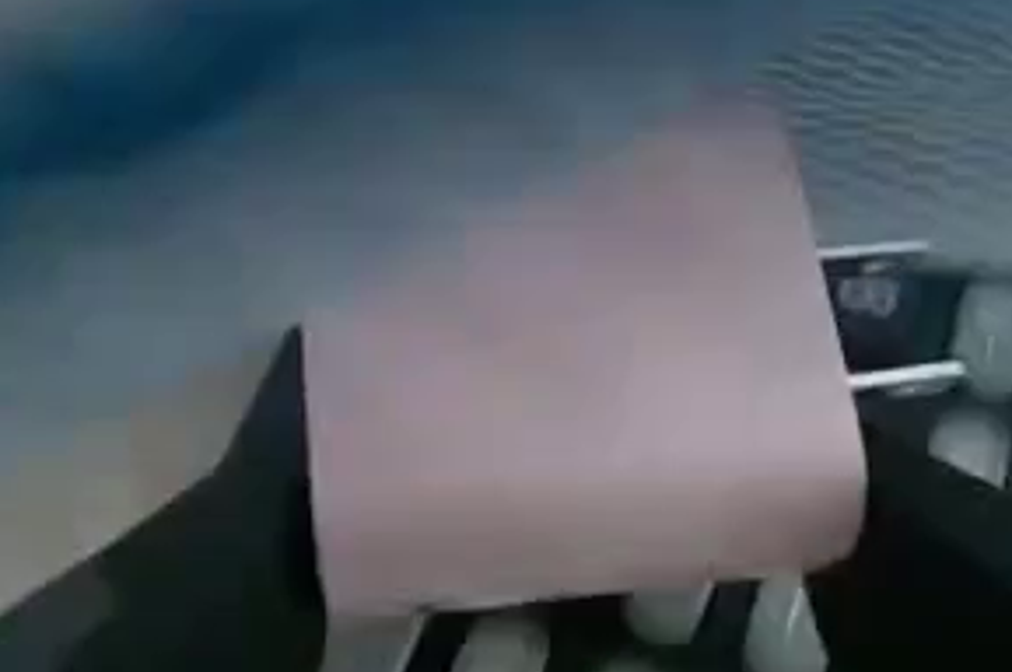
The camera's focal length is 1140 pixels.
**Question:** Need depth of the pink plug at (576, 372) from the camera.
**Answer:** From the viewpoint of this photo, the pink plug at (576, 372) is 10 cm away.

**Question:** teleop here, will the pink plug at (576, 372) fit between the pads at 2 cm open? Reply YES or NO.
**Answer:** NO

